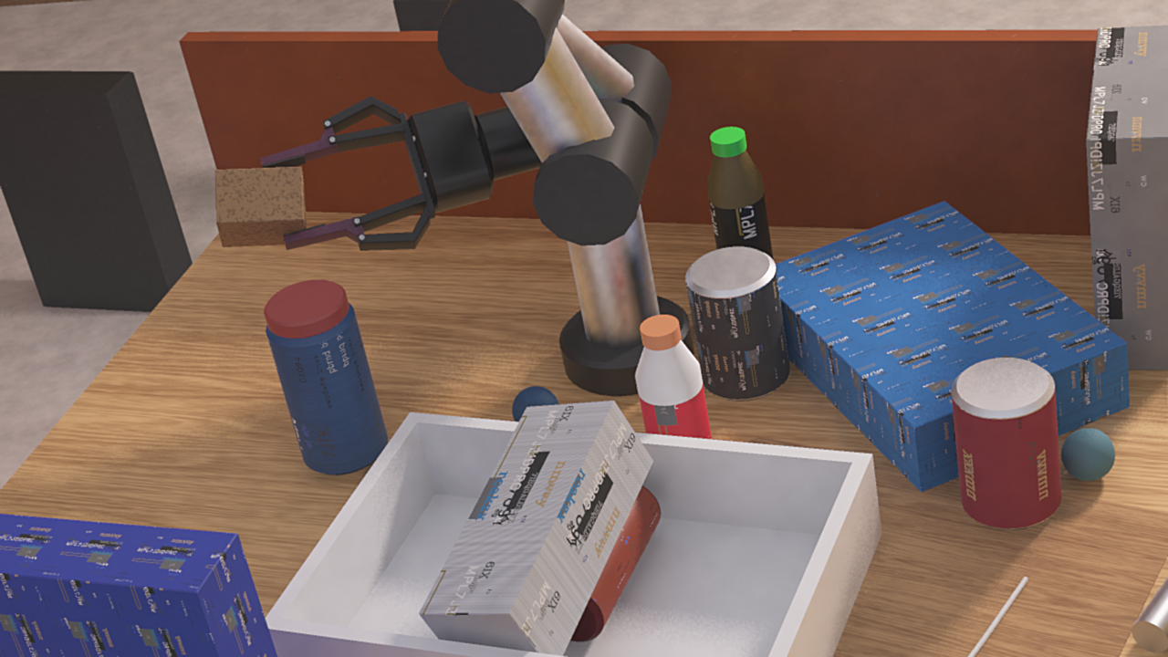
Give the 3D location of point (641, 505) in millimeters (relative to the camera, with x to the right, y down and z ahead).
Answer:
(43, 133, 1644)

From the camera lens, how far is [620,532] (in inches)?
63.67

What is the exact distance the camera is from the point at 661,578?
64.49 inches

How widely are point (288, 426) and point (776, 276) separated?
0.447m

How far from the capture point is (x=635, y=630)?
159.4cm

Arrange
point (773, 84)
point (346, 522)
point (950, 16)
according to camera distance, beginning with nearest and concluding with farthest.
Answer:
point (346, 522)
point (773, 84)
point (950, 16)

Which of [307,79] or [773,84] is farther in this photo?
[307,79]

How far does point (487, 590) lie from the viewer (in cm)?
149.4

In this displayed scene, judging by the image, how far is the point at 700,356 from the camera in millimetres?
1817

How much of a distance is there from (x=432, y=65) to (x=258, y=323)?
0.959ft

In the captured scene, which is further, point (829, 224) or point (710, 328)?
point (829, 224)

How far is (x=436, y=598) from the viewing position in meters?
1.515

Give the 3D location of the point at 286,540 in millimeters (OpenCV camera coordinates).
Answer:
(-240, 171, 1762)

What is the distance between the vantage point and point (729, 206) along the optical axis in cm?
190.7

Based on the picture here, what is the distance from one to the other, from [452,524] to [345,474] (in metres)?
0.133

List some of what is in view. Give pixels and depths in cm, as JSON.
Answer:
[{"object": "jar", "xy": [325, 377], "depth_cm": 176.6}]

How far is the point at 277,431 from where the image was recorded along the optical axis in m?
1.896

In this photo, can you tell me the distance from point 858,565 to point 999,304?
0.955 ft
